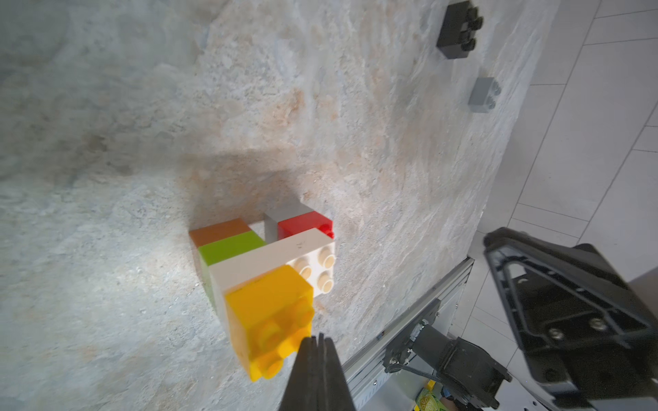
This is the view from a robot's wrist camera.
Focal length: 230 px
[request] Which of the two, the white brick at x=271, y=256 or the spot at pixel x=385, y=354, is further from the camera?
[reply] spot at pixel x=385, y=354
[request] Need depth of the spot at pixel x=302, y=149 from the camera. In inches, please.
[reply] 6.2
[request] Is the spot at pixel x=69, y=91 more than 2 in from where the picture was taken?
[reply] Yep.
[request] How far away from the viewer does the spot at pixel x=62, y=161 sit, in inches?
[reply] 3.5
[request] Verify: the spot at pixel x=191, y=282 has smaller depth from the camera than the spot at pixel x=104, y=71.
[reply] Nope.
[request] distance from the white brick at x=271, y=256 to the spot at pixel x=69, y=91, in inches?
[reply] 3.8
